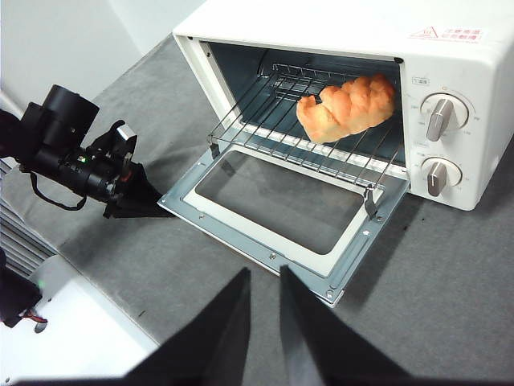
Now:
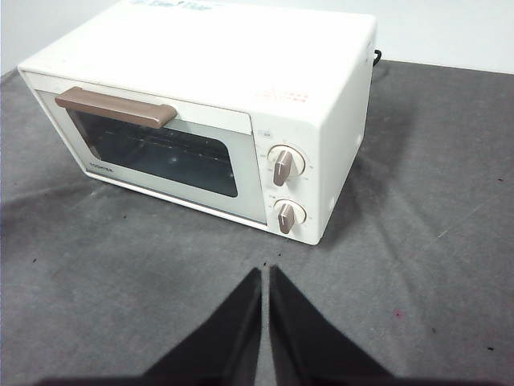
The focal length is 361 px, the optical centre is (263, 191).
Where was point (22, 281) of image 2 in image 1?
[178, 226]
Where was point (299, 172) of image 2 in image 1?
[460, 125]
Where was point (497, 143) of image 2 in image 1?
out of view
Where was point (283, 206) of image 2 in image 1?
[434, 165]
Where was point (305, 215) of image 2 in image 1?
[461, 175]
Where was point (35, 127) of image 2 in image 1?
[184, 91]
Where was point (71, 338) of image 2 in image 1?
[218, 279]
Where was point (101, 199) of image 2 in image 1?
[240, 156]
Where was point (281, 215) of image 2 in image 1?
[431, 174]
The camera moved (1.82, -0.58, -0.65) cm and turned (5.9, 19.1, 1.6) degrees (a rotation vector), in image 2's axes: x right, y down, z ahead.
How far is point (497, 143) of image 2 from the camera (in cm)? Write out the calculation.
Same point in image 1: out of view, so can't triangulate
Depth ≈ 54.0 cm
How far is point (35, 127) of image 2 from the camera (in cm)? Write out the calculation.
Same point in image 1: (184, 91)
Lens distortion: small
With the camera's turn undone = (184, 91) rotated by (-5.9, -19.1, -1.6) degrees = (43, 123)
Shift in x = 43 − 35 = 8 px, too small to triangulate
Depth ≈ 67.9 cm
